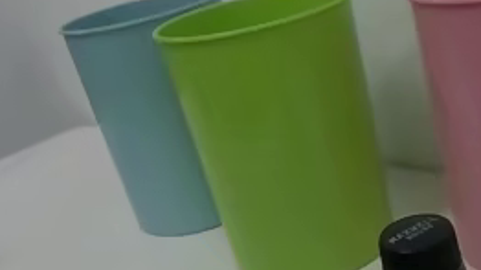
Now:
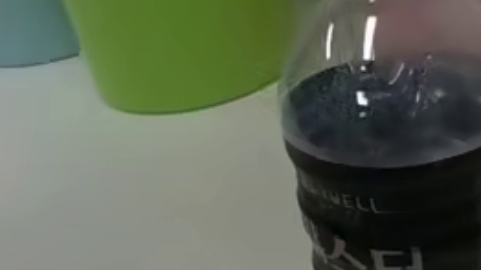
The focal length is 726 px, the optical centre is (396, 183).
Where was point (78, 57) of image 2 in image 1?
[220, 228]
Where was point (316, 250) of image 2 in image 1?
out of view
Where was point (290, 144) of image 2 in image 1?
out of view
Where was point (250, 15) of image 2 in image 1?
[356, 209]
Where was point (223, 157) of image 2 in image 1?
out of view
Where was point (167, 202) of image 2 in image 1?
out of view
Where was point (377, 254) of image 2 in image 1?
out of view
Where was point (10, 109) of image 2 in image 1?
out of view
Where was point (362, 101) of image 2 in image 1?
out of view
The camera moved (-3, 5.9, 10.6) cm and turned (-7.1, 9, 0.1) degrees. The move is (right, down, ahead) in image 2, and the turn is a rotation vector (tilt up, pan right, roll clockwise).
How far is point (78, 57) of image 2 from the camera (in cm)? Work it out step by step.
In image 1: (220, 228)
Lens distortion: small
With the camera's turn undone = (220, 228) rotated by (7.1, -9, -0.1) degrees = (93, 138)
Shift in y = 138 - 57 = 81 px
Pixels from centre = 138 - 183 = -45 px
Depth = (focal length * move down - pixels from centre * move ahead) / shift = (726 * 5.9 - (-45) * 10.6) / 81 = (4283.4 - (-477)) / 81 = 4760.4 / 81 = 58.8 cm
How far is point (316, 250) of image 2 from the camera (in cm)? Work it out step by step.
In image 1: out of view, so can't triangulate
Depth: about 20.9 cm
